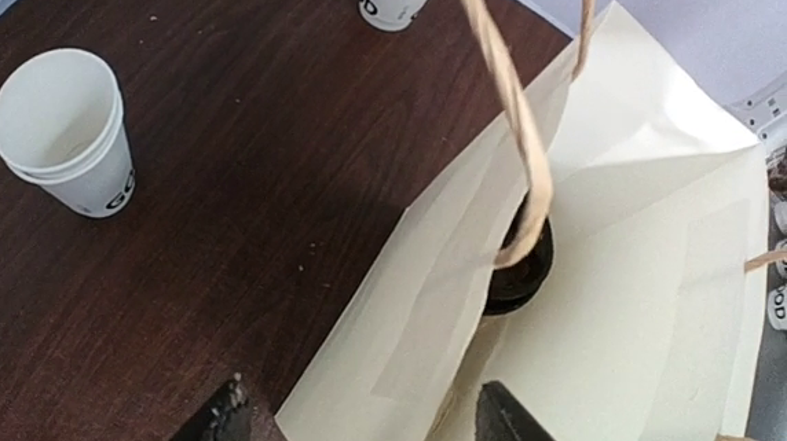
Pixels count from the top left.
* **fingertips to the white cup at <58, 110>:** 28.6 cm
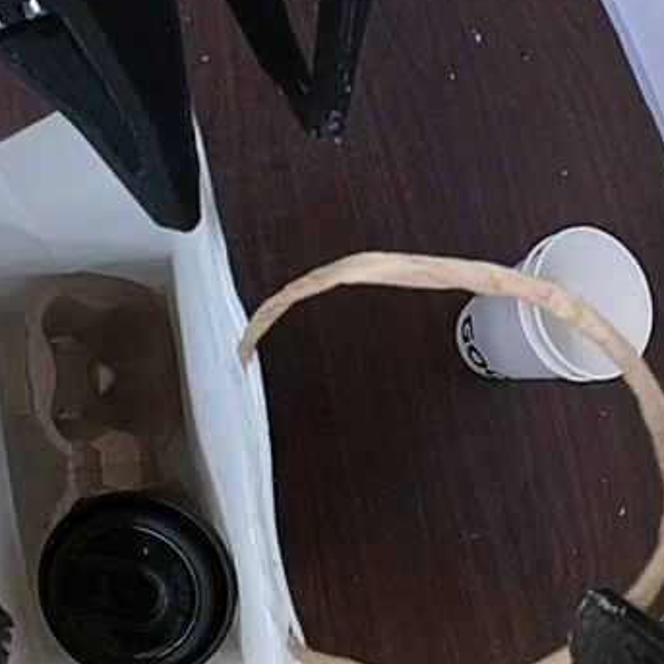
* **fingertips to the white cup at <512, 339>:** 30.9 cm
